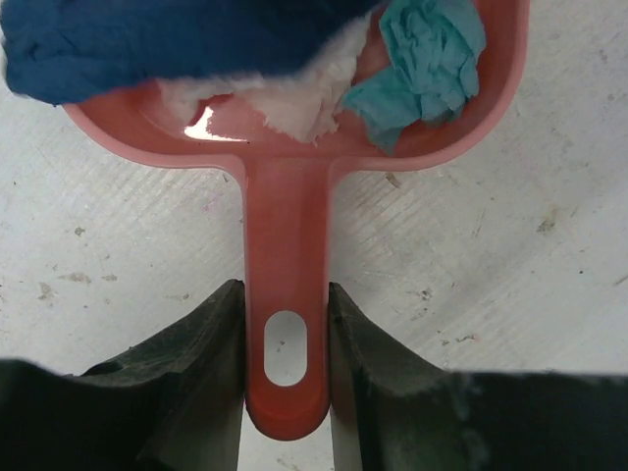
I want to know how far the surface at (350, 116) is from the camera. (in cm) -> Around 14.1 cm.
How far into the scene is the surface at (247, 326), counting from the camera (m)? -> It's about 0.124 m away.
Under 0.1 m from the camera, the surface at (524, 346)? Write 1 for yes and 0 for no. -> 0
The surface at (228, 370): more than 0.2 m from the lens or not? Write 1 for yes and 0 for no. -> 0
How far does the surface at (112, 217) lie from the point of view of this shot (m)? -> Maybe 0.167 m.
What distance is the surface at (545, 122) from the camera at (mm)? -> About 160 mm.
